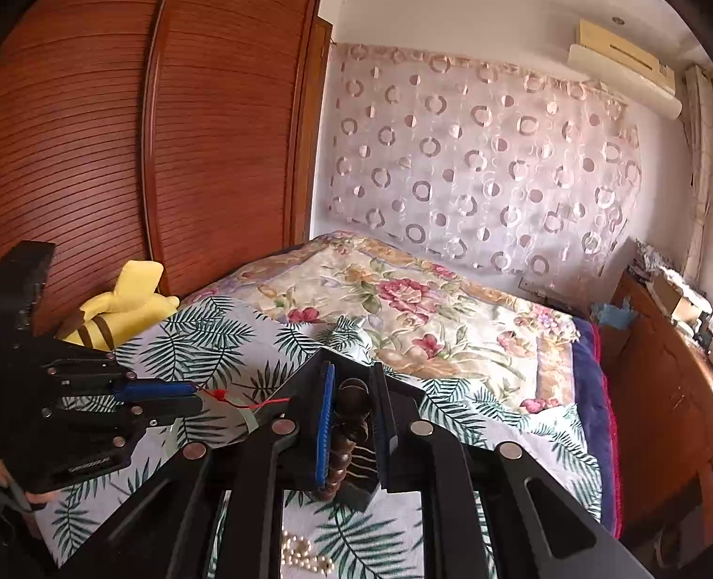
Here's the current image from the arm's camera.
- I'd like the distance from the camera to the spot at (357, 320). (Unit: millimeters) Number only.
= 922
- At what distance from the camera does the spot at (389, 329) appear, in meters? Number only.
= 0.913
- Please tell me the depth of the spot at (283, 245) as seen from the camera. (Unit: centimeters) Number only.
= 140.7
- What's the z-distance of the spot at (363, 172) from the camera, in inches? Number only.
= 81.3
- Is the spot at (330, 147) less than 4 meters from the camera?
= yep
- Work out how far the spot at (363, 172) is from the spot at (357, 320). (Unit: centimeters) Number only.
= 150.9
